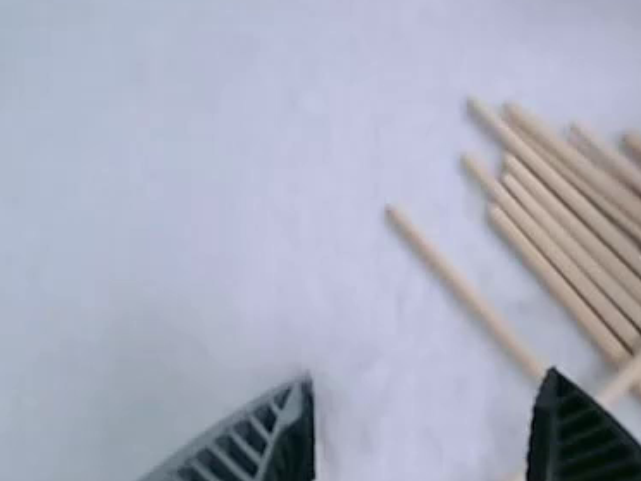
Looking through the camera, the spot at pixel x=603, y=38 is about 28.4 centimeters away.
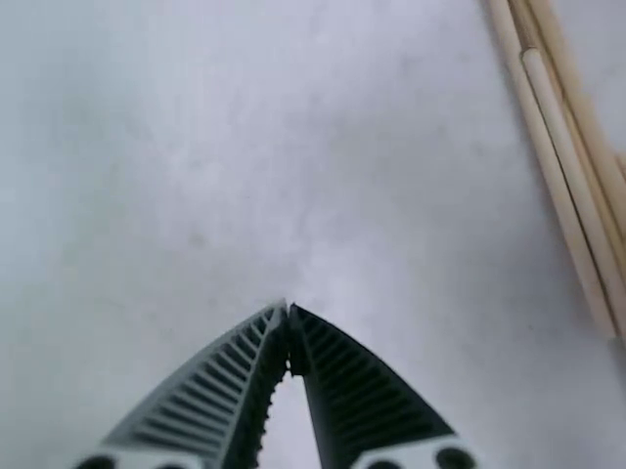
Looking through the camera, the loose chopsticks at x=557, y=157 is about 15.5 centimeters away.
